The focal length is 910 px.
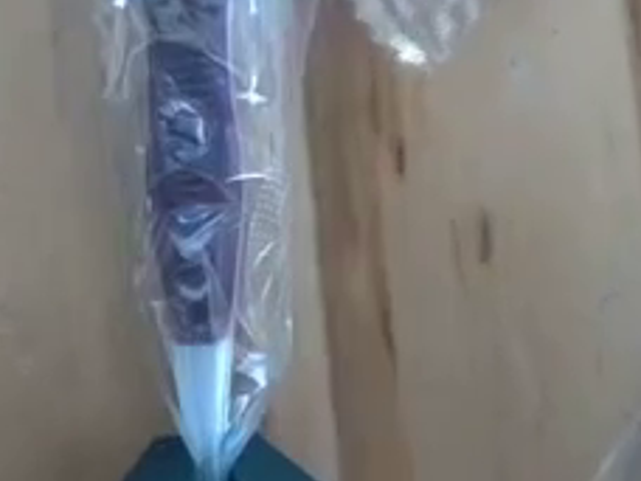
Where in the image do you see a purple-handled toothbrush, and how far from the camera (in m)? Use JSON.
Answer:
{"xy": [186, 172], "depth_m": 0.107}

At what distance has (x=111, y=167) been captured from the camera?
0.112 metres

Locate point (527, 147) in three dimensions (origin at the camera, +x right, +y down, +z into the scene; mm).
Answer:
(25, -12, 125)

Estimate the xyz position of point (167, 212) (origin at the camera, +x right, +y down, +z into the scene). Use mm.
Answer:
(-18, -3, 107)

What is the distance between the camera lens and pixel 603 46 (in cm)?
13.0

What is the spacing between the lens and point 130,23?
0.113 metres

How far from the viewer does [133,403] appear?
10.8 centimetres

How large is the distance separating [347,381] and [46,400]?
0.037 metres

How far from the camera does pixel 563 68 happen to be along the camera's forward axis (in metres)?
0.129

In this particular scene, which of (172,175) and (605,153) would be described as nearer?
(172,175)

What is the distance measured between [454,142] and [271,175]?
0.025 m

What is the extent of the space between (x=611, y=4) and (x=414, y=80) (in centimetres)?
2.9

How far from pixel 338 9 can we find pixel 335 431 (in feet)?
0.177

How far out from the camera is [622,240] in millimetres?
126

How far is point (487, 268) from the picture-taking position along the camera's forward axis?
4.77 inches

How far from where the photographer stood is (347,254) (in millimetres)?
117
